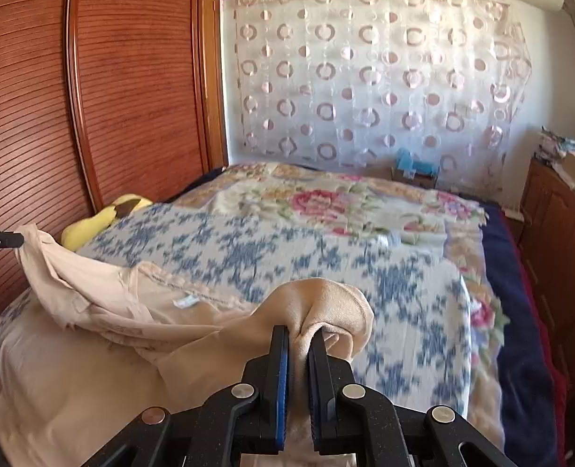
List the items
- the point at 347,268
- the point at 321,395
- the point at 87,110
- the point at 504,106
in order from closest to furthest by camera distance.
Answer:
the point at 321,395 < the point at 347,268 < the point at 87,110 < the point at 504,106

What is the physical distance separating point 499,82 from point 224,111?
82.59 inches

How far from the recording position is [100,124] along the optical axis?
844mm

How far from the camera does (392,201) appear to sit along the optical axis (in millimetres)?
1207

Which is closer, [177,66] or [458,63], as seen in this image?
[177,66]

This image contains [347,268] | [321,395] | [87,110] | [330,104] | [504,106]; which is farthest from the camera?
[330,104]

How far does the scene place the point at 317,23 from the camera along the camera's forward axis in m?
1.66

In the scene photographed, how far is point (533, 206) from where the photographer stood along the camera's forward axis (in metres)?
1.40

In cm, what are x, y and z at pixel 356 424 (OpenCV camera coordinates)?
(1.8, 4.9, 6.2)

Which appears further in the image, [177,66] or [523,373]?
[177,66]

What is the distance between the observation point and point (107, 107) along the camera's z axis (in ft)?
2.80

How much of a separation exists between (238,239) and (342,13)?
1.95 metres

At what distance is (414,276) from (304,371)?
0.30m

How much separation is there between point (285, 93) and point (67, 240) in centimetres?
187.0

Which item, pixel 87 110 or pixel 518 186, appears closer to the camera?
pixel 87 110

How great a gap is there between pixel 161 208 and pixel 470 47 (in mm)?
1997

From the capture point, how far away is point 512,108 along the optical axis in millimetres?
1352

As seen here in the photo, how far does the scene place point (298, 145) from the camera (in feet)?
7.16

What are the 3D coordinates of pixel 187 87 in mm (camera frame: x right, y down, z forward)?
(-478, -708, 1211)

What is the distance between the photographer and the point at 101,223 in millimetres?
666

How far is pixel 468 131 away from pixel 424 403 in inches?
76.84

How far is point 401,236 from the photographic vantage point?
951 mm

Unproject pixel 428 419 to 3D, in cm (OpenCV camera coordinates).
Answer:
(3.6, 4.7, 5.6)
